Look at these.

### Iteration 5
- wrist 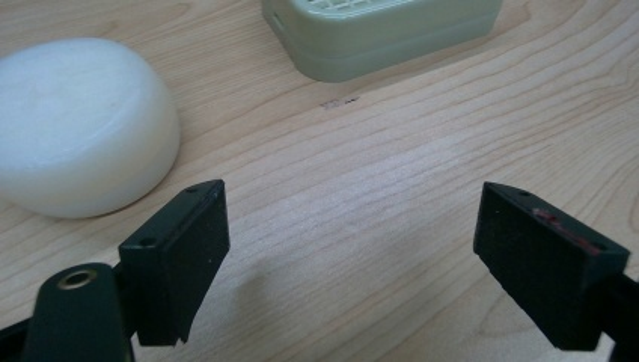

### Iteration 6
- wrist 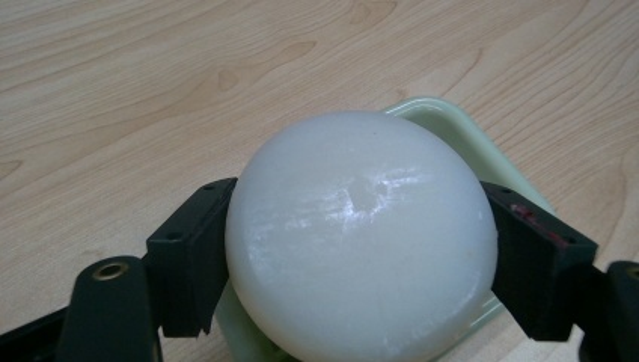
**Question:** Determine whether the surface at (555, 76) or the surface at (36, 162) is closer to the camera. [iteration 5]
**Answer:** The surface at (36, 162)

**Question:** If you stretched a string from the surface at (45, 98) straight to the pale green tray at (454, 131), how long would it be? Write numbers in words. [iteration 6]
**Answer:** Twenty centimetres

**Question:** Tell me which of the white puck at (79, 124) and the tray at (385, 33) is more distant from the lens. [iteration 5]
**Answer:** The tray

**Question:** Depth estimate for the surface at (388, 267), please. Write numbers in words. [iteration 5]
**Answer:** Twelve centimetres

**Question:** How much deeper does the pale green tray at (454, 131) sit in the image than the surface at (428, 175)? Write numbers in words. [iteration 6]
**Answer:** Six centimetres

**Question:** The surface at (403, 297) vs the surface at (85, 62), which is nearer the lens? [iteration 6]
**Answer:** The surface at (403, 297)

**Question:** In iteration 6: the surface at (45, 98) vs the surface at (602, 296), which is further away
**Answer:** The surface at (45, 98)

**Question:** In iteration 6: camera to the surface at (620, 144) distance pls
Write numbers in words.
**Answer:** Seventeen centimetres

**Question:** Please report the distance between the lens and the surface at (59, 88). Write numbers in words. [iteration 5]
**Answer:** Eleven centimetres

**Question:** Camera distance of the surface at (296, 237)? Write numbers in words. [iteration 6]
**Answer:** Seven centimetres

